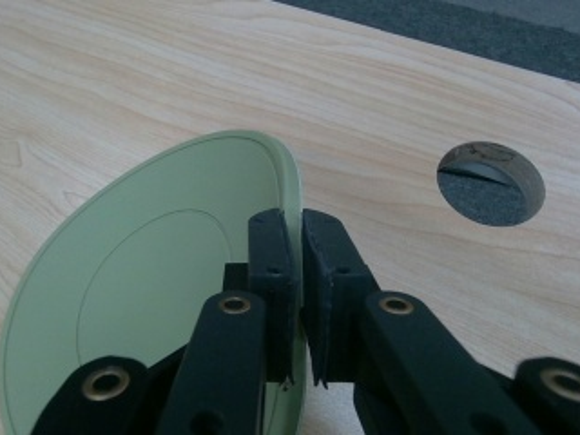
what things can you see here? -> a green plate, a black gripper, a light wooden tabletop with a hole in it, and some dark grey flooring.
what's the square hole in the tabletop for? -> the hole is actually round, not square, and it looks like the sort made for passing cables through.
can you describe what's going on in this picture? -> a black two-fingered gripper is holding a pale green plate by its rim, with the plate tilted up over a light wood-grain surface. there's a round hole cut through the surface off to the right. dark grey, carpet-like material shows past the edge at the top.
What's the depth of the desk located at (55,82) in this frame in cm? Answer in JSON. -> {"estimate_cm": 24.5}
